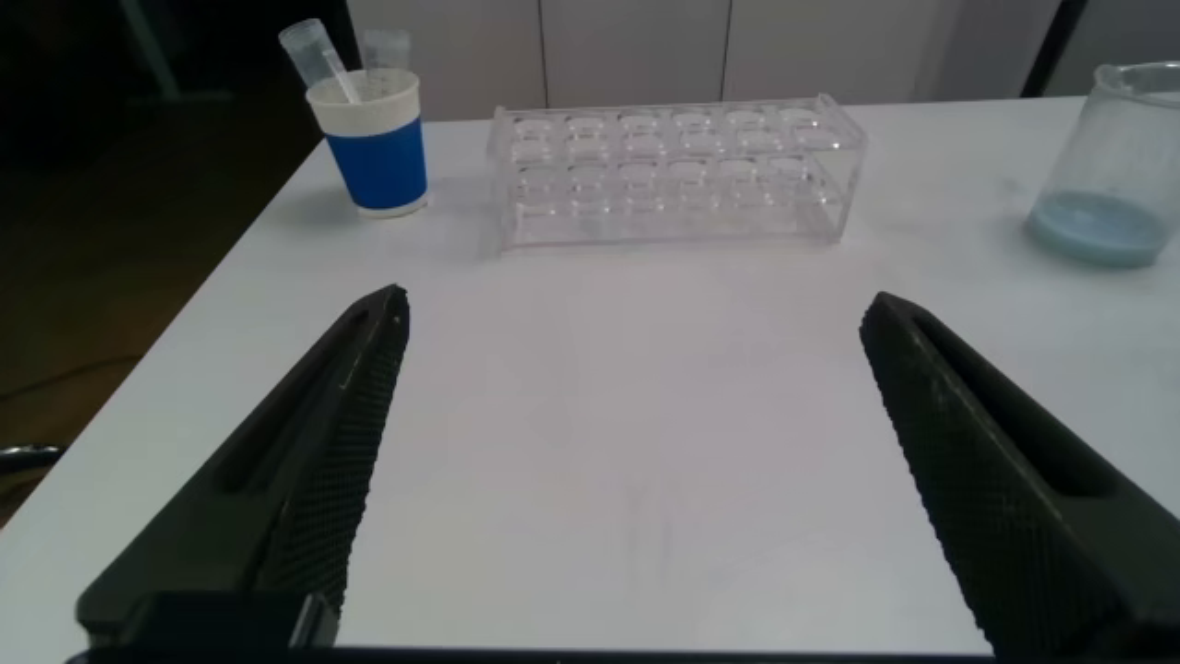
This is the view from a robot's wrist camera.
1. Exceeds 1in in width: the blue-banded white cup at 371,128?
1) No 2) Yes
2
